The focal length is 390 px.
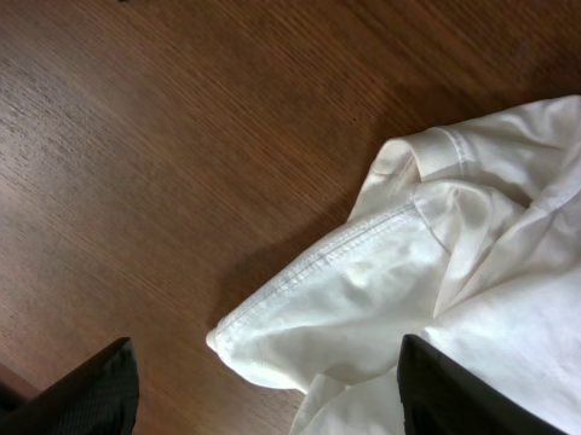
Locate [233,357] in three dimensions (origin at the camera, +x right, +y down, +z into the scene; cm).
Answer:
(-3.2, 7.8, 21.7)

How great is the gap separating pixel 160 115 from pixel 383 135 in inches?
4.26

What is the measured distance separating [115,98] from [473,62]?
6.56 inches

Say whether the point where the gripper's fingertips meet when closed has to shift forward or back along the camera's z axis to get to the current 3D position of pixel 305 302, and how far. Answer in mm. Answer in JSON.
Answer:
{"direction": "forward", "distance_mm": 106}

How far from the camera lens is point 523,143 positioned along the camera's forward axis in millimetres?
173

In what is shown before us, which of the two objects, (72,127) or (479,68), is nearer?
(479,68)

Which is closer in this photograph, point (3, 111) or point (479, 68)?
point (479, 68)

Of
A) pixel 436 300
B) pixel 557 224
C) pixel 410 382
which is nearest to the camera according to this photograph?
pixel 410 382

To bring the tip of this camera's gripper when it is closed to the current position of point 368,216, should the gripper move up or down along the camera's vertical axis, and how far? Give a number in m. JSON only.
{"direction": "up", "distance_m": 0.034}

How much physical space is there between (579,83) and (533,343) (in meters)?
0.11

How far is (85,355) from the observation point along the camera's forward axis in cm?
24.6

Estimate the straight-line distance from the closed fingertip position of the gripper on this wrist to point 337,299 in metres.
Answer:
0.11

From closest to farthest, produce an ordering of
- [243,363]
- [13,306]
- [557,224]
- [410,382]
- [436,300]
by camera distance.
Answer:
[410,382], [557,224], [436,300], [243,363], [13,306]

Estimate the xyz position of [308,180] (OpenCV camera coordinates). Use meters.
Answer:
(0.008, -0.018, 0.195)

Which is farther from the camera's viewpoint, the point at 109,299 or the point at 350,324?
the point at 109,299

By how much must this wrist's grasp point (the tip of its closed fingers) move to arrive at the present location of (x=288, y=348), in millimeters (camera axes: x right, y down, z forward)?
(4, 37, 118)

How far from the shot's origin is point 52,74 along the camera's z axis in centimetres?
18.9

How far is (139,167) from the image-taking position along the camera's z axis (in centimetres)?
20.1

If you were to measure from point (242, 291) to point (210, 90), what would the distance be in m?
0.11

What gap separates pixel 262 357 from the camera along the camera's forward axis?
0.706 feet

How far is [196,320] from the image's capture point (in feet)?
0.75

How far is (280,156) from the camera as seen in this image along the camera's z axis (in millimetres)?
192

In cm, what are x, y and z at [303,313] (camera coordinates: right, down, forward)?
(0.6, 5.0, 20.3)

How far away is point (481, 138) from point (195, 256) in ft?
0.50

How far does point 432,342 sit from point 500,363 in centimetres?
2.9

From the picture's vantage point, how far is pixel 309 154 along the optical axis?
0.19 m

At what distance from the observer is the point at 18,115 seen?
198 millimetres
